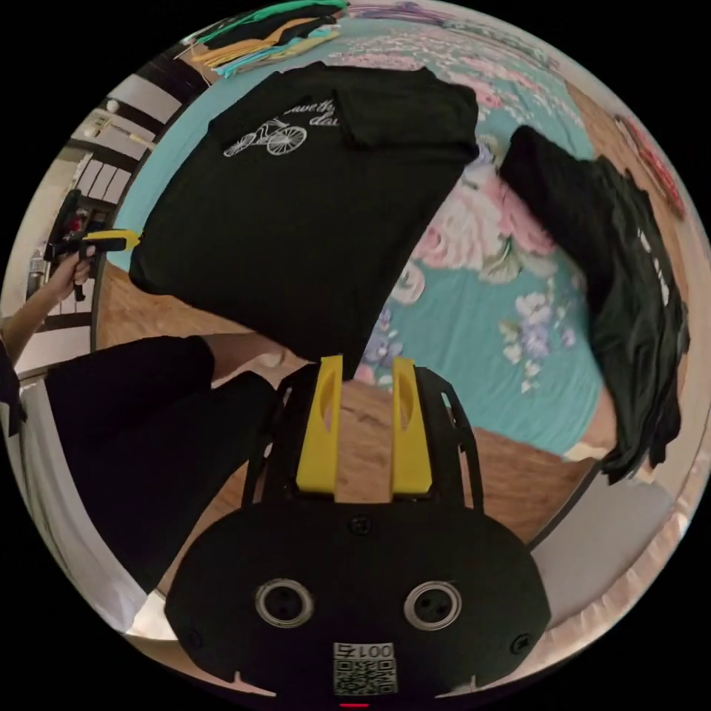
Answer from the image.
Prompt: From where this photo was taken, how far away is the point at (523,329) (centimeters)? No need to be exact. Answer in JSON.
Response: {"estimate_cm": 22}

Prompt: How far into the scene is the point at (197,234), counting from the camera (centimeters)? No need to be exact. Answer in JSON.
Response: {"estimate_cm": 25}

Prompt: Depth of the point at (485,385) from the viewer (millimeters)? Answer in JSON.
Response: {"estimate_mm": 237}

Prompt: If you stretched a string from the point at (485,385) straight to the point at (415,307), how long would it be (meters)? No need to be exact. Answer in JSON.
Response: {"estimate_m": 0.14}

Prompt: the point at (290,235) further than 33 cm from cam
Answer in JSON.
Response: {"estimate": false}

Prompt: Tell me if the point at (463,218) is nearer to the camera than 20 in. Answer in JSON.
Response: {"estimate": true}

